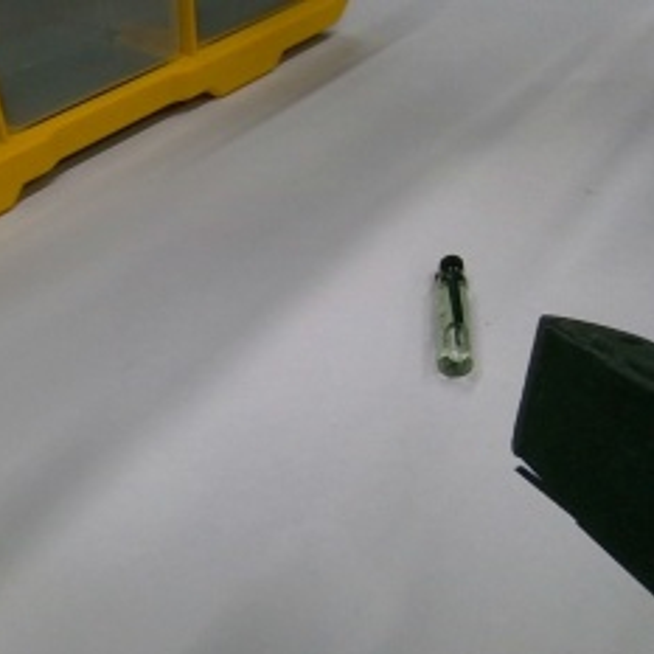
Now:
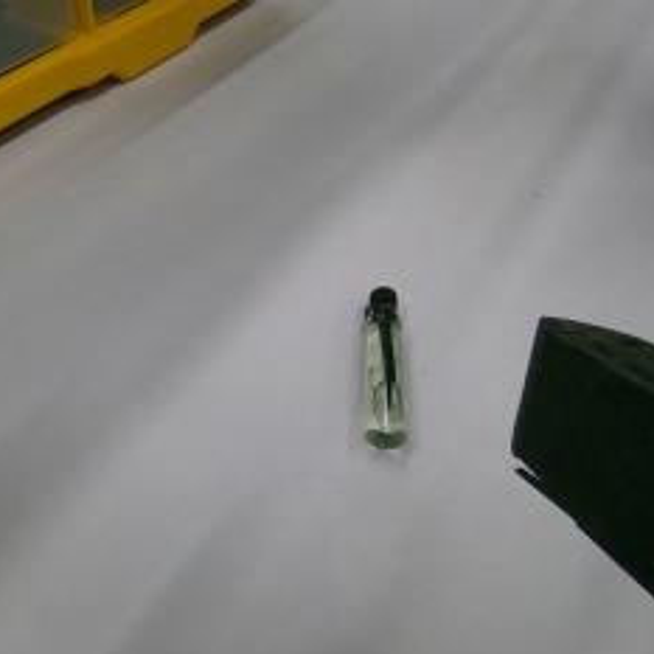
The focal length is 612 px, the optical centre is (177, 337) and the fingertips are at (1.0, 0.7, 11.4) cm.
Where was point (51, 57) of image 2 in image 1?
[159, 73]
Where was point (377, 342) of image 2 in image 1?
[446, 295]
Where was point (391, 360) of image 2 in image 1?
[459, 308]
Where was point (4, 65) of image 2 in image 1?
[120, 78]
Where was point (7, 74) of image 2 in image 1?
[123, 85]
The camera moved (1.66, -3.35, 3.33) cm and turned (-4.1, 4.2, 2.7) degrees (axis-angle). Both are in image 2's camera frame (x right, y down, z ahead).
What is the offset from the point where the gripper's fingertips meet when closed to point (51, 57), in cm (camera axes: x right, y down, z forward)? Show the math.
In image 1: (159, 73)
Lens distortion: small
Without the rotation = (159, 73) rotated by (4.1, -4.2, -2.7) degrees = (98, 20)
Parallax in x = 98 − 51 = 47 px
Pixels from centre = 98 − 177 = -79 px
Depth = (focal length × move right − pixels from centre × move ahead) / parallax = (612 × 1.66 − (-79) × 3.33) / 47 = (1015.92 − (-263.07)) / 47 = 1278.99 / 47 = 27.2 cm
Right of the camera = (x − centre x) × depth / focal length = (51 − 177) × 27.2 / 612 = -5.6 cm
Down from the camera = (y − centre y) × depth / focal length = (57 − 337) × 27.2 / 612 = -12.4 cm
Offset = (right, down, depth) − fingertips = (-5.6, -12.4, 27.2) − (1.0, 0.7, 11.4) = (-6.6, -13.1, 15.8) cm
Would the fingertips close on that exact spot? no
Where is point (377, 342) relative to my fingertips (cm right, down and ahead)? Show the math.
In image 1: (446, 295)
Lens distortion: small
Without the rotation = (446, 295) rotated by (4.1, -4.2, -2.7) degrees = (393, 241)
Parallax in y = 241 − 342 = -101 px
Pixels from centre = 241 − 337 = -96 px
Depth = (focal length × move down − pixels from centre × move ahead) / parallax = (612 × (-3.35) − (-96) × 3.33) / (-101) = (-2050.2 − (-319.68)) / (-101) = -1730.52 / (-101) = 17.1 cm
Right of the camera = (x − centre x) × depth / focal length = (377 − 177) × 17.1 / 612 = 5.6 cm
Down from the camera = (y − centre y) × depth / focal length = (342 − 337) × 17.1 / 612 = 0.1 cm
Offset = (right, down, depth) − fingertips = (5.6, 0.1, 17.1) − (1.0, 0.7, 11.4) = (4.6, -0.6, 5.7) cm
Would the fingertips close on that exact spot? no
